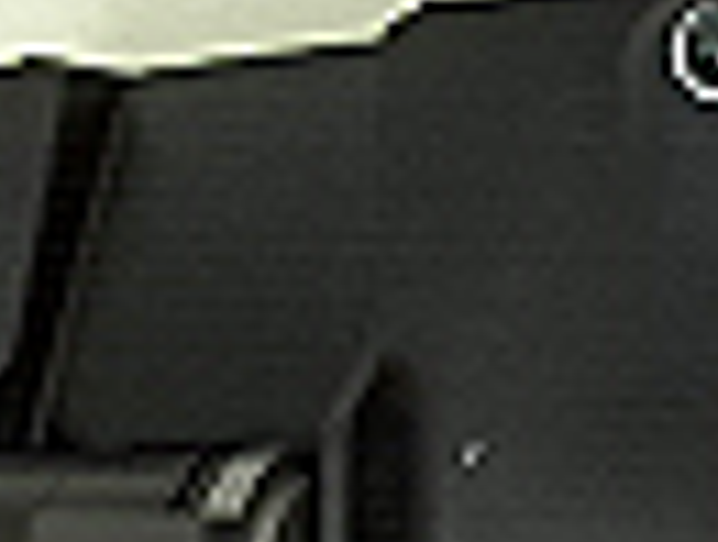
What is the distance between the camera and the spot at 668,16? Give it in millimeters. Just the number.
456
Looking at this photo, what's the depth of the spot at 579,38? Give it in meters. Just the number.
0.468
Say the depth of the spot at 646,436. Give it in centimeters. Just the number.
40.3
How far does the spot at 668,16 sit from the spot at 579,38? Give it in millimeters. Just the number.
42
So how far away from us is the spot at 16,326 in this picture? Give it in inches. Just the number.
20.8
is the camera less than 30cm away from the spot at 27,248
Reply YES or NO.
NO
